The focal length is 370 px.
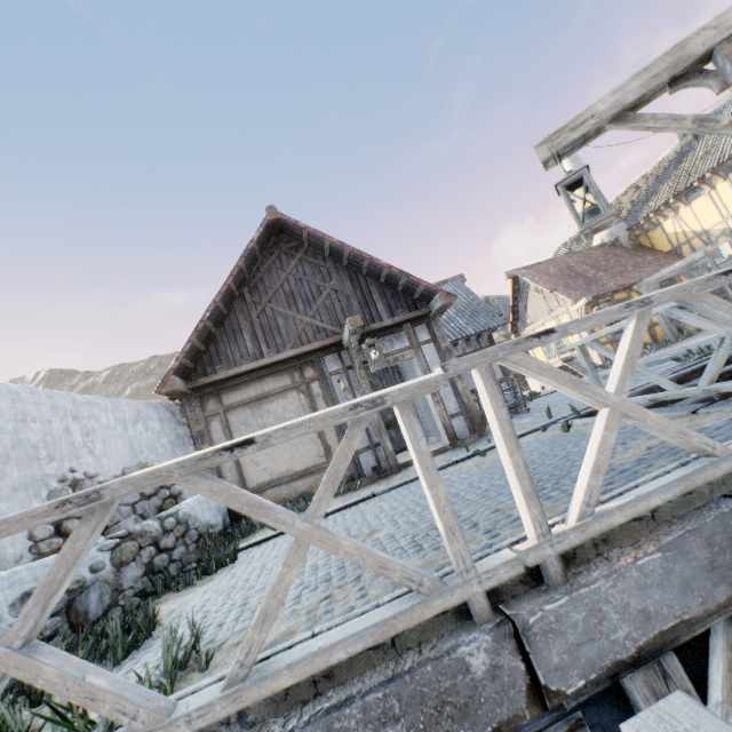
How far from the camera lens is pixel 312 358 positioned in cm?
797

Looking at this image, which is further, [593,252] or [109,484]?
[593,252]

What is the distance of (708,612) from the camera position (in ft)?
5.64

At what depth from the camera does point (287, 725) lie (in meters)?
1.49

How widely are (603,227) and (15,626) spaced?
4.54 meters

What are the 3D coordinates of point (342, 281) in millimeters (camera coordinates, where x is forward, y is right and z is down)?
(8203, -526, -1884)

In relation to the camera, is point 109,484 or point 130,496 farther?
point 130,496

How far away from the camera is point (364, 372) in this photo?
306 inches

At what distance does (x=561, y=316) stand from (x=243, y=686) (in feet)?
58.4

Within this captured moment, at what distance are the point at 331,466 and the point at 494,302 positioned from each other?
84.9ft

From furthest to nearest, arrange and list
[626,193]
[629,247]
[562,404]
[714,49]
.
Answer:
[626,193]
[629,247]
[562,404]
[714,49]

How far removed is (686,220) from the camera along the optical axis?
1617cm

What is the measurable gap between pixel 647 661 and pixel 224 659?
229 cm

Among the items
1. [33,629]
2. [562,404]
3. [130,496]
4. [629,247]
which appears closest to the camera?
[33,629]

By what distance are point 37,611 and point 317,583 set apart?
6.19 feet

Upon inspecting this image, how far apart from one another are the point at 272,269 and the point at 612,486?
729 centimetres

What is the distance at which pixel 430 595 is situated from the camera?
5.46 feet

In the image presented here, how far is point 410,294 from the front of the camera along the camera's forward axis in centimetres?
828

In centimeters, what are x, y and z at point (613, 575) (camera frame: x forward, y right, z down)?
(171, 115, 98)

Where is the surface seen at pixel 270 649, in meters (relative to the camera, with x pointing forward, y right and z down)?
(2.17, -0.57, 1.68)

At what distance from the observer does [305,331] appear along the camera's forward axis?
310 inches

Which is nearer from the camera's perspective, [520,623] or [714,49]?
[520,623]

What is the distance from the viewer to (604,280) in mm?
15953
